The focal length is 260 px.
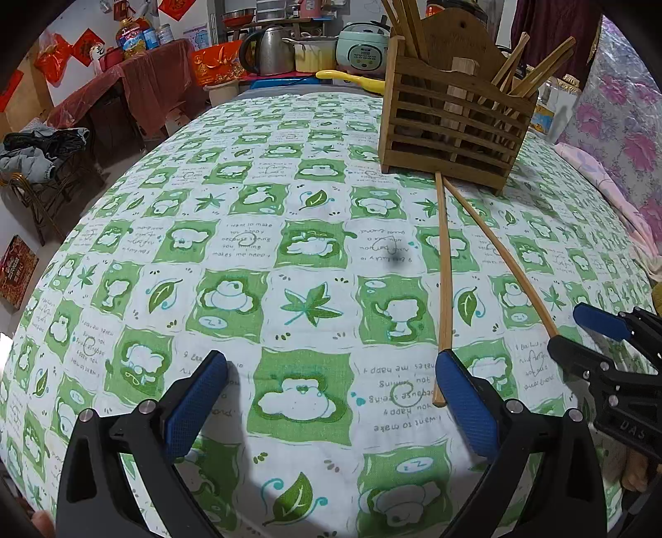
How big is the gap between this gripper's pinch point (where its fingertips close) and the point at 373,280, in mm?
45

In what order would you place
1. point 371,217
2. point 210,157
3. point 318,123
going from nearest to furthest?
point 371,217 → point 210,157 → point 318,123

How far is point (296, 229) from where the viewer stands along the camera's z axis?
16.9 cm

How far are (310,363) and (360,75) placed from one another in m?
0.954

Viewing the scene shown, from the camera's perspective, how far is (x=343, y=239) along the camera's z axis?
165 millimetres

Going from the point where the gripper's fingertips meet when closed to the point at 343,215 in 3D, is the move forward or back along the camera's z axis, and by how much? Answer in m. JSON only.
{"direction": "forward", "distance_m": 0.051}

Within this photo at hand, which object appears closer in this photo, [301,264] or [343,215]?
[301,264]

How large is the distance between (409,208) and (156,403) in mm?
203

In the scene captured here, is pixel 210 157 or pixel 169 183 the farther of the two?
pixel 210 157

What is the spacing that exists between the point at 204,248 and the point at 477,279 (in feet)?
0.605

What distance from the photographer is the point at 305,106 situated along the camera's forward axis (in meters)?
0.379

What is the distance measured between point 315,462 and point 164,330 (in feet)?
0.339

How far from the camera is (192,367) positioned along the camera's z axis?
0.350ft

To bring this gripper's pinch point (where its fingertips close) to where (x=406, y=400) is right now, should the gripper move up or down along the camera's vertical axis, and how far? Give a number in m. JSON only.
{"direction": "down", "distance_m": 0.020}

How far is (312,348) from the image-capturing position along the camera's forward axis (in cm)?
11.9

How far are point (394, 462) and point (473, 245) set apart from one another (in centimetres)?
15.7

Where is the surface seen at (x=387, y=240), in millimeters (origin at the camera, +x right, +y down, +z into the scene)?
(36, -27, 166)

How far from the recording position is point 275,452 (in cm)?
8.7

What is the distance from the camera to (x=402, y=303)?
137 millimetres

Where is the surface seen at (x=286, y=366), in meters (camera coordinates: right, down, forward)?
(-0.021, 0.039, 0.112)

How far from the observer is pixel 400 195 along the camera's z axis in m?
0.202

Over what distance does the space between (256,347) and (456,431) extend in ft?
0.345

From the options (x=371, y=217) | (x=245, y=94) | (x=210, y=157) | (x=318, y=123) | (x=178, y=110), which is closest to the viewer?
(x=371, y=217)

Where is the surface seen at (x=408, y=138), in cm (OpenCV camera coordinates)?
(7.0, -13.0, 19.9)

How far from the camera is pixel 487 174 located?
8.35 inches

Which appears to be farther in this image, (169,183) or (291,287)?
(169,183)

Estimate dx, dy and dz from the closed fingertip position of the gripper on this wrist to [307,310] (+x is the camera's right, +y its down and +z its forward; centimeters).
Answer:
(-1.3, -2.0, 0.1)
